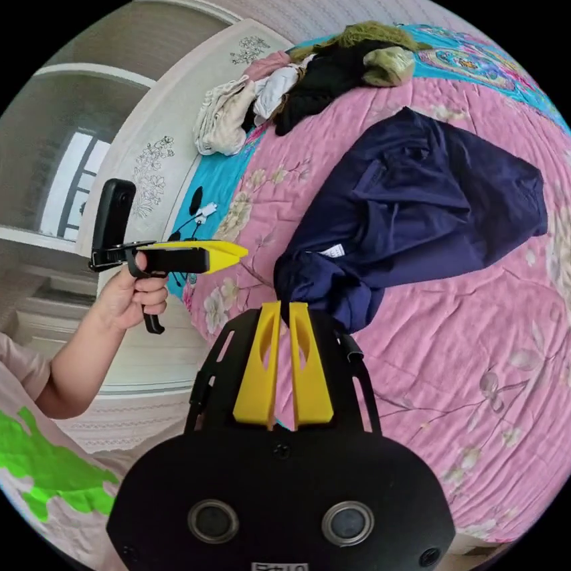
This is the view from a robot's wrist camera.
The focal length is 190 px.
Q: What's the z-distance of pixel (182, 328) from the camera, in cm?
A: around 128.8 centimetres
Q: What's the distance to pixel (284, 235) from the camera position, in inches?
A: around 14.3 inches
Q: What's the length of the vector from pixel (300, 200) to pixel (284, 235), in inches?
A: around 3.1 inches
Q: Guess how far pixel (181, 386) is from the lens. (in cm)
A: around 138.4 centimetres
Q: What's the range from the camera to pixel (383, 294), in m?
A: around 0.228 metres
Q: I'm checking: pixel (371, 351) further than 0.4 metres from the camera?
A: nope
